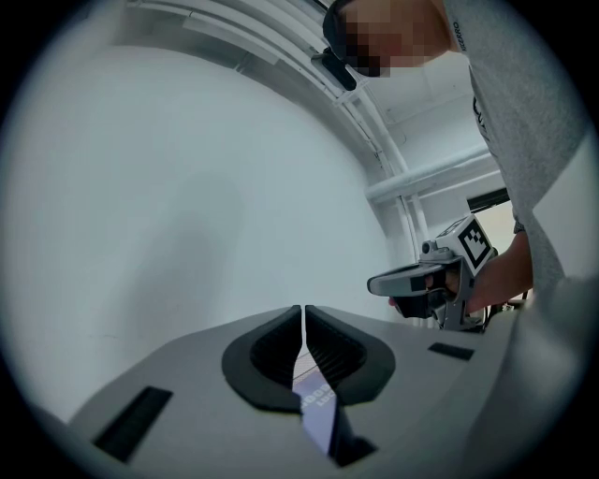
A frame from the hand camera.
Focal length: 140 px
Query: distance camera point (330, 132)
A) 1779 mm B) 1243 mm
Result: B)
Query: What's the length of the vector from point (243, 112) to point (409, 181)?
A) 1491 mm B) 730 mm C) 1043 mm D) 510 mm
Result: A)
Query: Which is closer: point (409, 181), point (246, 303)?
A) point (246, 303) B) point (409, 181)
Result: A)
Query: Compare the depth of point (270, 242) and point (202, 210). Which is farther?
A) point (270, 242) B) point (202, 210)
Result: A)
Query: How far from the camera would you say point (205, 128) is?
A) 882 mm B) 421 mm C) 3864 mm D) 1846 mm
Result: B)
